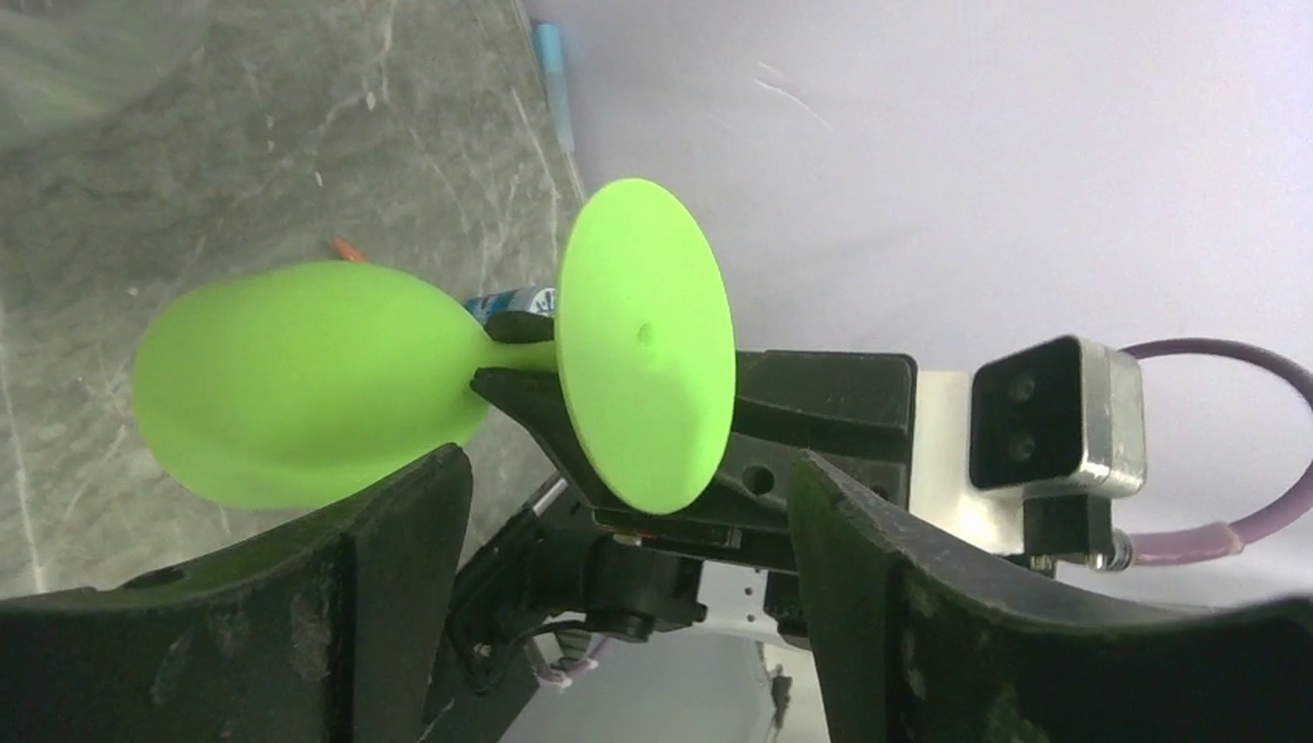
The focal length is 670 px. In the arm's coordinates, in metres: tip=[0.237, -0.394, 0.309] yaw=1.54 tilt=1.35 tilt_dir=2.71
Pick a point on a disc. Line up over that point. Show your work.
Disc: at (644, 332)
Going straight down, the gripper lands at: (627, 454)
Gap right in the image: about -0.007 m (as if seen from straight overhead; perspective puts the point's pixel right of the landing spot)
Gap up in the image: about 0.025 m
Image right, in the arm's axes = (cos(yaw), sin(yaw)) = (cos(1.54), sin(1.54)) = (0.031, 1.000)
Image up, in the arm's axes = (-sin(yaw), cos(yaw)) = (-1.000, 0.031)
Move = gap right * image right + gap up * image up = -0.007 * (0.031, 1.000) + 0.025 * (-1.000, 0.031) = (-0.025, -0.006) m
New position = tip + move = (0.237, -0.394) + (-0.025, -0.006) = (0.212, -0.400) m
Distance to move = sqrt((-0.025)^2 + (-0.006)^2) = 0.026 m
Lined up already (within 0.02 m)? 0.026 >= 0.02, so no
